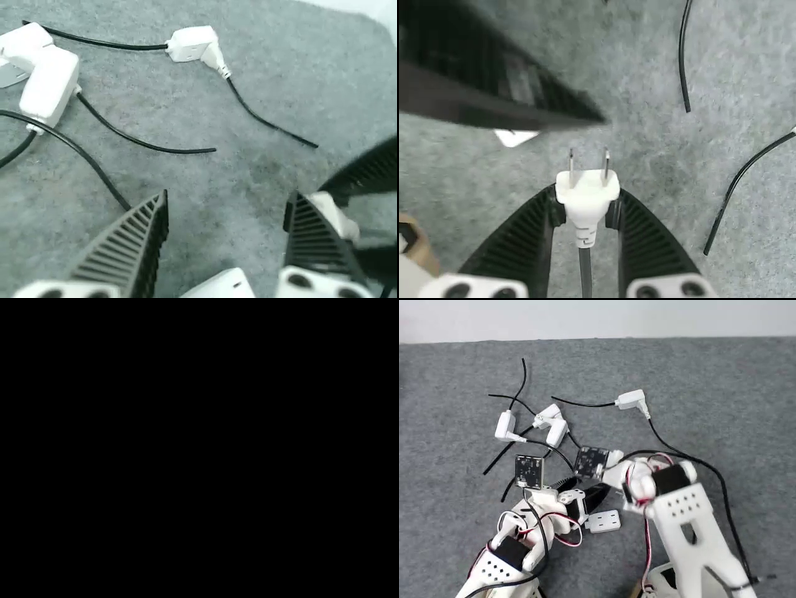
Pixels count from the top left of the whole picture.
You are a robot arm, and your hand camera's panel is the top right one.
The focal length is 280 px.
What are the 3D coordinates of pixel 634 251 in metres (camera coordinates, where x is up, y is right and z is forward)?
(-0.033, 0.010, 0.090)

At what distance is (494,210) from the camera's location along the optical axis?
0.643 ft

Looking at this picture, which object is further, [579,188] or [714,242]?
[714,242]

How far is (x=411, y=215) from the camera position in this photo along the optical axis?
0.605 feet

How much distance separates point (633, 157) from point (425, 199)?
0.143 metres

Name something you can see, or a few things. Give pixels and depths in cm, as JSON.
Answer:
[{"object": "two-prong plug", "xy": [586, 187], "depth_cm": 11.4}]

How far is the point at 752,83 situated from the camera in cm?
21.1

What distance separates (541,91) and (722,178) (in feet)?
0.671

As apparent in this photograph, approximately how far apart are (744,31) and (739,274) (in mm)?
221

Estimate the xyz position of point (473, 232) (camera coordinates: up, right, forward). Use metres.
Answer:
(-0.059, -0.091, 0.197)

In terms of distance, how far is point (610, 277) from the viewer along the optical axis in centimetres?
23.7

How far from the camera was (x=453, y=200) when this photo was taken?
0.188m

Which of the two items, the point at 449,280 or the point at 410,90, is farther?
the point at 449,280

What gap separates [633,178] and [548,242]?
122mm

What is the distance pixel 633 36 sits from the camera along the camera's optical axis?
7.11 inches

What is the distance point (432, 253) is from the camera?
0.194 meters

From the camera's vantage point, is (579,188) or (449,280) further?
(579,188)

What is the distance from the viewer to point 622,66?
185mm
